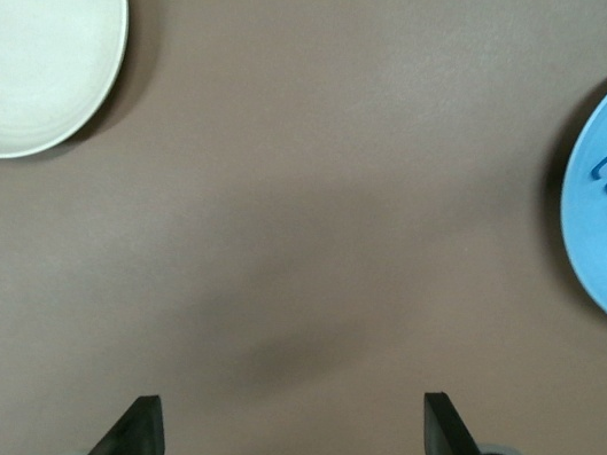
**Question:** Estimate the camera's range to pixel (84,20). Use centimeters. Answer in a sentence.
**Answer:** Relative to the camera, pixel (84,20) sits at a depth of 30.7cm.

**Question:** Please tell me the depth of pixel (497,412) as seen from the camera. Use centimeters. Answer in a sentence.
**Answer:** Pixel (497,412) lies at roughly 32.2cm from the camera.

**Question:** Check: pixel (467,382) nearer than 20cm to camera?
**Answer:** no

